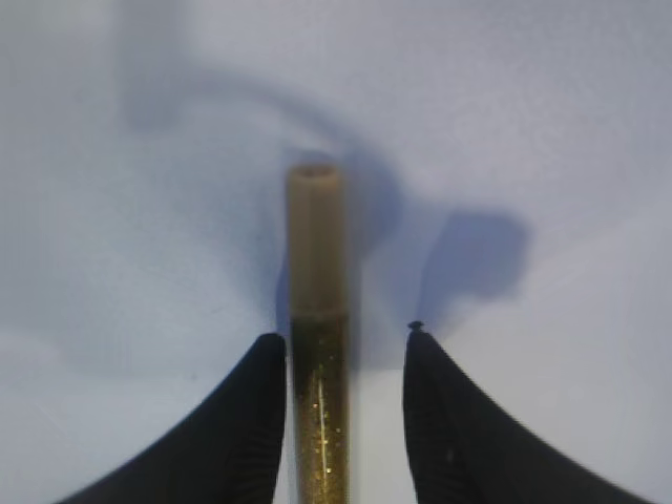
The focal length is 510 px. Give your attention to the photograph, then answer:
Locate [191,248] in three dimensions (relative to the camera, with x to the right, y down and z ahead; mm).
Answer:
(-33, 3, 117)

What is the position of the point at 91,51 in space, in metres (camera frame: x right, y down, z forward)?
(-0.047, -0.035, 0.101)

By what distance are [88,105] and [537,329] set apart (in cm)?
11.3

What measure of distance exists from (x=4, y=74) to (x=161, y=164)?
0.109ft

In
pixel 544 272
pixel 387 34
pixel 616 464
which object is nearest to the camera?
pixel 387 34

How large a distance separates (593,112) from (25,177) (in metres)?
0.119

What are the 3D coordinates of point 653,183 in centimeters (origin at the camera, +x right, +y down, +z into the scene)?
(6.8, -1.1, 11.3)

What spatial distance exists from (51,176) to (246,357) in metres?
0.056

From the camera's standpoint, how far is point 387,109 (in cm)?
10.6

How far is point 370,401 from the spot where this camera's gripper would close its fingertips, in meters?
0.021

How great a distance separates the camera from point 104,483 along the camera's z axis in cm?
6.6

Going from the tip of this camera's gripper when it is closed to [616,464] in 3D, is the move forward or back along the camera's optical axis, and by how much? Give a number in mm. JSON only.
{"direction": "forward", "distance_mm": 26}

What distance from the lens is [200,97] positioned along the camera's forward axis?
0.342ft

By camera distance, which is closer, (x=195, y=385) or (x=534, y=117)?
(x=534, y=117)

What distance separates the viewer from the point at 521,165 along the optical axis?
0.111 m

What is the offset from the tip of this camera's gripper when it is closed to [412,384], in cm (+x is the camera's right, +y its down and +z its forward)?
(1.3, -0.1, -1.3)

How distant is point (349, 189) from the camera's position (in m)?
0.112

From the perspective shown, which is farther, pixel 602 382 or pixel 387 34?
pixel 602 382

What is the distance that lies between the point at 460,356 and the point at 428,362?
0.108 ft

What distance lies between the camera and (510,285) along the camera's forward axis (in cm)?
12.2

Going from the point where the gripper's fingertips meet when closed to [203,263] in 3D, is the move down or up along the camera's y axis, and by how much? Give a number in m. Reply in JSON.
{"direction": "up", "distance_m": 0.025}

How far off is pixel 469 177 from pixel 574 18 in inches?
1.40

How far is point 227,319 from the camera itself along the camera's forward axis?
12.5 centimetres

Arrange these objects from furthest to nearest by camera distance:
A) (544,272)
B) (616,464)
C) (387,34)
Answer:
(616,464) > (544,272) > (387,34)

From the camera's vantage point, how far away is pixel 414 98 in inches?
4.12

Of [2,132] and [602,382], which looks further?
[602,382]

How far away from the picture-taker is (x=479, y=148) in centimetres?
10.9
